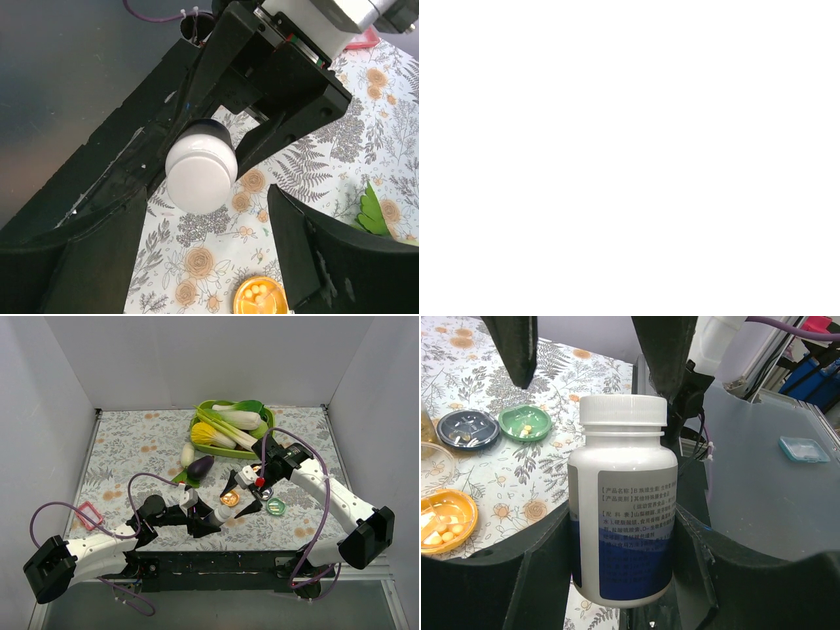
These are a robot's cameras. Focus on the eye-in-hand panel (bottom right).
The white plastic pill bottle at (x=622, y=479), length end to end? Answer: 3.4in.
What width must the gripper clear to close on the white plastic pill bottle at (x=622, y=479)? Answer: 1.8in.
